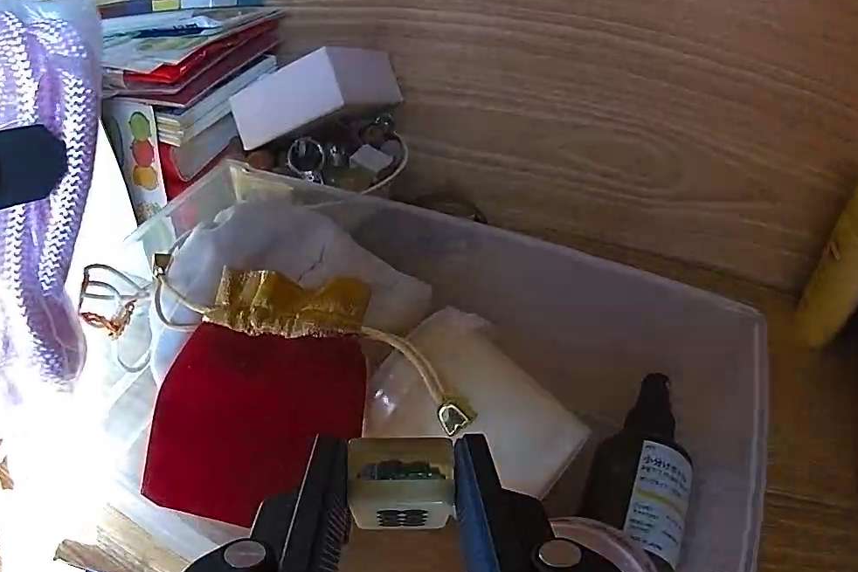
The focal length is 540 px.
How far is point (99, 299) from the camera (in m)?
0.194
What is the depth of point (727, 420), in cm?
16.3
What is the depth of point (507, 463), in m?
0.156
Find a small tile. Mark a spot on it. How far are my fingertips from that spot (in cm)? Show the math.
Where the fingertips would meet: pixel (400, 464), depth ~ 12.9 cm
Small tile: pixel (402, 497), depth ~ 11.3 cm
Forward = object depth - fingertip depth = 11.3 - 12.9 = -1.6 cm
Right of the fingertips ~ 0.0 cm
Down from the fingertips ~ 0.3 cm
Total distance = sqrt(forward**2 + right**2 + down**2) = sqrt((-1.6)**2 + 0.0**2 + 0.3**2) = 1.6 cm
